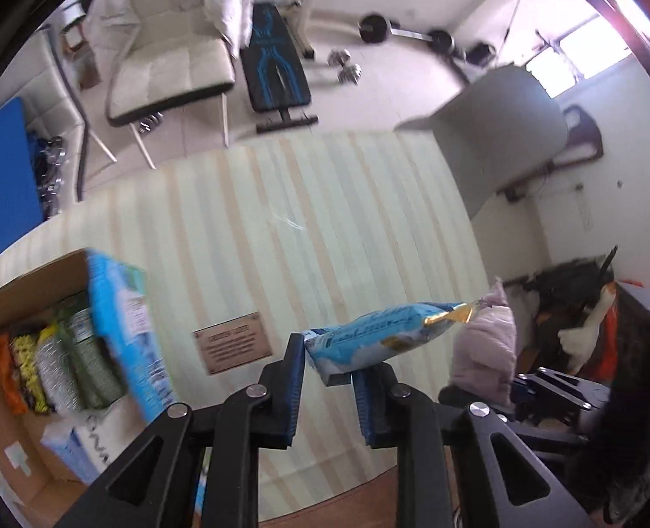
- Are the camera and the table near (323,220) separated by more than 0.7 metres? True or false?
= False
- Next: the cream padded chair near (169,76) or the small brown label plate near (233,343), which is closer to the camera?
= small brown label plate
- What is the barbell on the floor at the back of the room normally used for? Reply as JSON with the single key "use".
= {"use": "lifting weights for exercise"}
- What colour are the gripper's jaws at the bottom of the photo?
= Mostly black
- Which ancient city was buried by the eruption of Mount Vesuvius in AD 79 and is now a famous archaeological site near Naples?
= The city was Pompeii.
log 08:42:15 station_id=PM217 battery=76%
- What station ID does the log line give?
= The station ID in the log line is PM217.
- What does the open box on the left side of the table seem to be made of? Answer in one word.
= Cardboard
